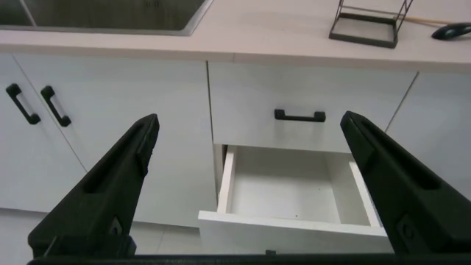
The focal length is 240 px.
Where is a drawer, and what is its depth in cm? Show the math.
Pixel: (254, 89)
Endpoints: (211, 103), (394, 112)
Span in pixels = √((394 - 211)² + (112 - 103)²) = 183 px
True span ≈ 37.1 cm
Distance from the camera = focal length · true span / span in pixels = 240 · 37.1 / 183 = 48.7 cm
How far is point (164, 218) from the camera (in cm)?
83.4
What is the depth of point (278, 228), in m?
0.437
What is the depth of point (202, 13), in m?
0.575
